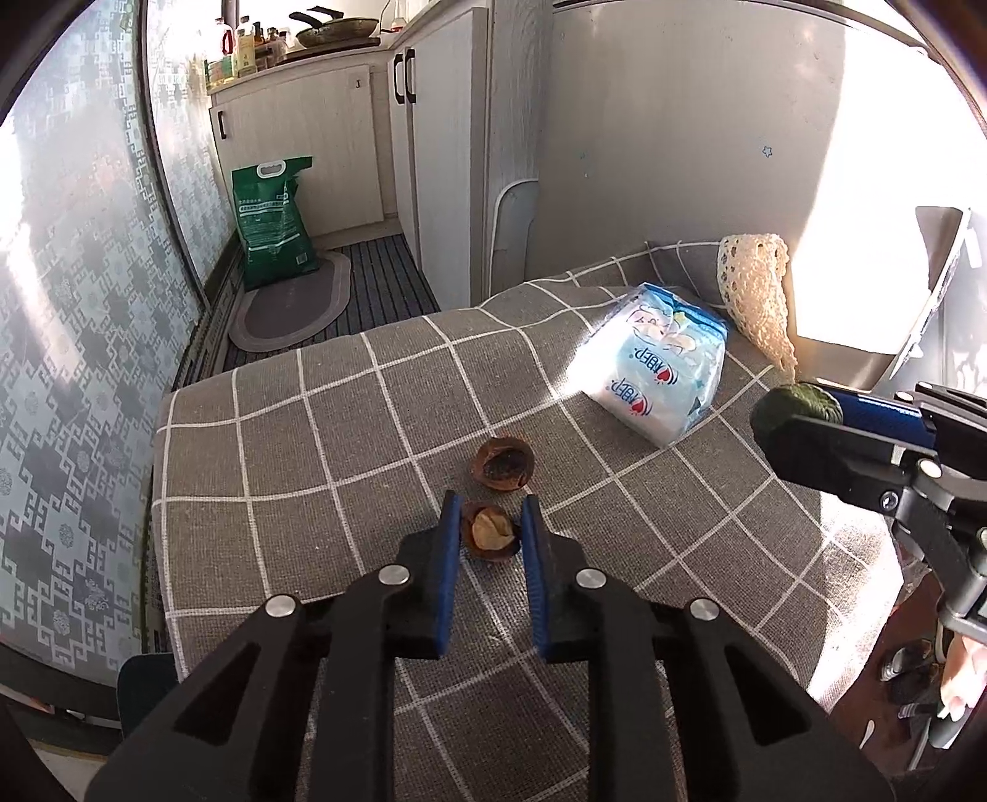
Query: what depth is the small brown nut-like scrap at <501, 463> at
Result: Approximately 13.5 centimetres.
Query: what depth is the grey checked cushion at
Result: Approximately 13.1 centimetres.
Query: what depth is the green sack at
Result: Approximately 98.1 centimetres.
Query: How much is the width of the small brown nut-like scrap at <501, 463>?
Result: Approximately 2.3 centimetres.
